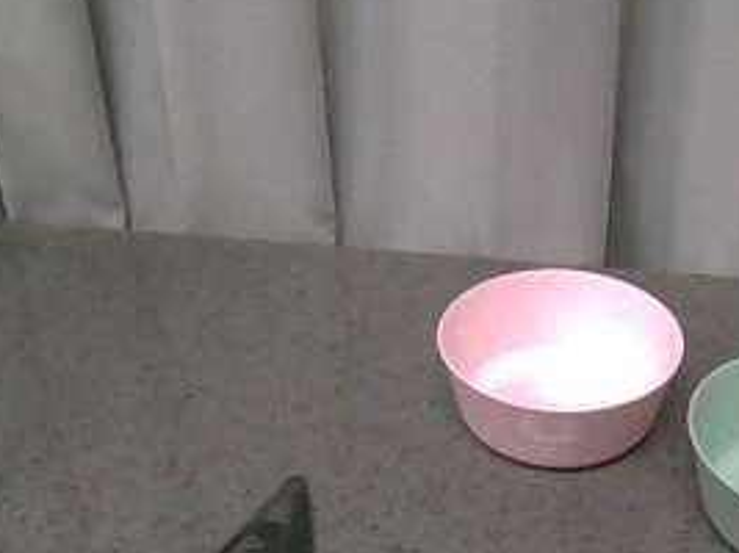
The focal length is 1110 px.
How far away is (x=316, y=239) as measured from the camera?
71.9 centimetres

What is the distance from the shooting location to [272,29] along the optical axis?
2.070 ft

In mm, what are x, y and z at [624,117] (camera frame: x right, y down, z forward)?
(153, -96, 651)

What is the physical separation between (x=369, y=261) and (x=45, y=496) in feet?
0.823

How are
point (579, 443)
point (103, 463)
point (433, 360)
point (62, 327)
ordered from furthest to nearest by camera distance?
point (62, 327)
point (433, 360)
point (103, 463)
point (579, 443)

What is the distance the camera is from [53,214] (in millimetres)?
753

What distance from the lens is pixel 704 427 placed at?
490 millimetres

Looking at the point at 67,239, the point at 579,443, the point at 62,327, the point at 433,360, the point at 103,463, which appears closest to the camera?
the point at 579,443

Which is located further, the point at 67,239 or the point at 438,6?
the point at 67,239

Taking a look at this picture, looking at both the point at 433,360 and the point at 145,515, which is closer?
the point at 145,515

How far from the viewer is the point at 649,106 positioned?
25.23 inches

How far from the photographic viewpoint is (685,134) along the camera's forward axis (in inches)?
24.92

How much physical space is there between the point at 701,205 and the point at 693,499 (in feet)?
0.728

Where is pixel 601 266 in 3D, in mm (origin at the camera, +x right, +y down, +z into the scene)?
(147, -6, 686)

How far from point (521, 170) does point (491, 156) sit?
2.0cm

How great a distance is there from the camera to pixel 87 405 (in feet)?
1.917

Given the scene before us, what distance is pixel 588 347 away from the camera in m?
0.578

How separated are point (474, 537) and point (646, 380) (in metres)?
0.125

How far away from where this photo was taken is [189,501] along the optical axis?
0.514 m

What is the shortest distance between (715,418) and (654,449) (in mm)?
39

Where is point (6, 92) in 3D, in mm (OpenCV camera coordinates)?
(-221, -113, 694)

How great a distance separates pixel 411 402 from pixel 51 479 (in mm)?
177

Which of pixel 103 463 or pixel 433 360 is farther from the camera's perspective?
pixel 433 360
